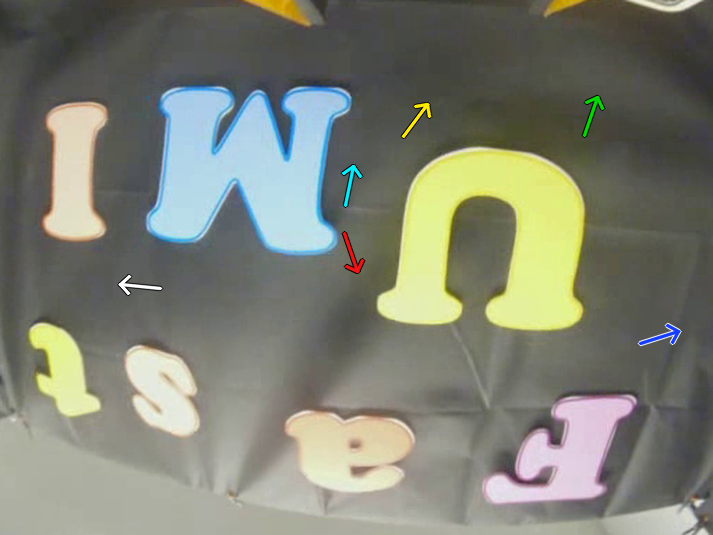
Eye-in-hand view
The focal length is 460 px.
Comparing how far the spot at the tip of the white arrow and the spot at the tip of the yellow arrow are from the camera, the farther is the spot at the tip of the white arrow.
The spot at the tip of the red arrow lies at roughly 73.4 cm from the camera.
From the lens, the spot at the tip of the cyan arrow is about 69.5 cm away.
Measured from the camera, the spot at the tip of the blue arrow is 65.9 cm away.
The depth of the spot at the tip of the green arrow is 59.9 cm.
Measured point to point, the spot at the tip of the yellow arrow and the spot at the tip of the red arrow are 32.9 cm apart.
